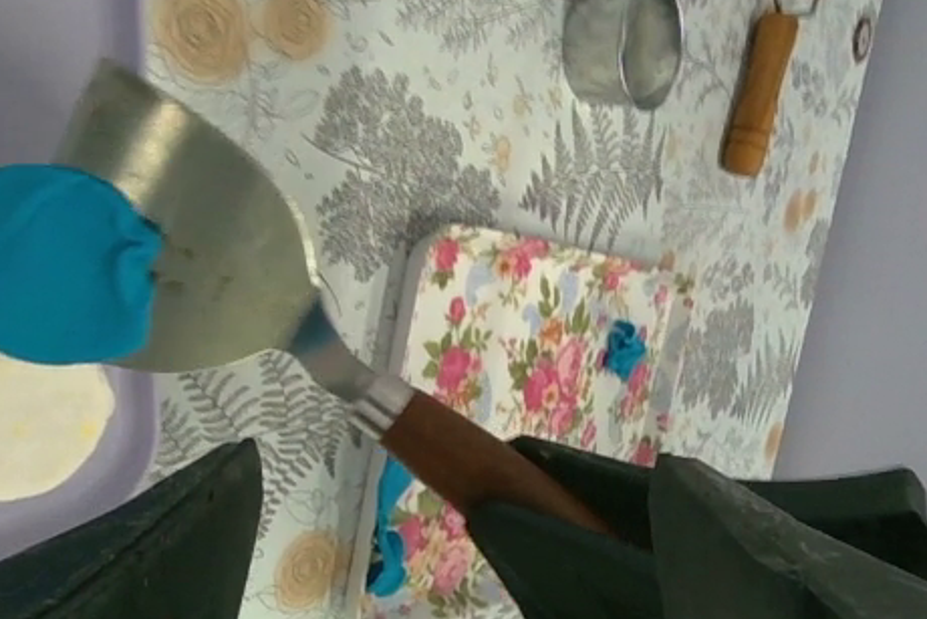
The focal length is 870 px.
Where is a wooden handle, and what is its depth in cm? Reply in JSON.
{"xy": [778, 25], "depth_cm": 61.7}
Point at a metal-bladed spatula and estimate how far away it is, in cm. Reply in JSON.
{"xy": [238, 307], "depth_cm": 25.2}
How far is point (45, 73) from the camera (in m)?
0.262
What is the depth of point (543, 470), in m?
0.263
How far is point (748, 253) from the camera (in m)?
0.719
